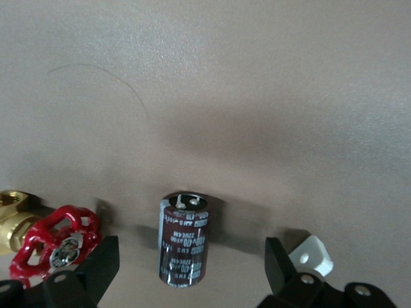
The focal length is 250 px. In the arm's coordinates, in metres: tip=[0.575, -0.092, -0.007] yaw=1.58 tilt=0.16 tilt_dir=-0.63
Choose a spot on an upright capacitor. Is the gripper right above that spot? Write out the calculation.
Upright capacitor: pixel (183, 237)
Where the gripper would land: (191, 250)
Error right in the picture ~ 0.001 m
Error up in the picture ~ 0.027 m
Picture right, in the arm's axes = (cos(yaw), sin(yaw)) = (cos(1.58), sin(1.58)) = (-0.009, 1.000)
Picture up, in the arm's axes = (-sin(yaw), cos(yaw)) = (-1.000, -0.009)
Move = error right * picture right + error up * picture up = 0.001 * (-0.009, 1.000) + 0.027 * (-1.000, -0.009) = (-0.027, 0.001) m
New position = tip + move = (0.575, -0.092) + (-0.027, 0.001) = (0.548, -0.091) m
Distance to move = sqrt((-0.027)**2 + 0.001**2) = 0.027 m
Lined up (within 0.02 m)? 0.027 >= 0.02, so no
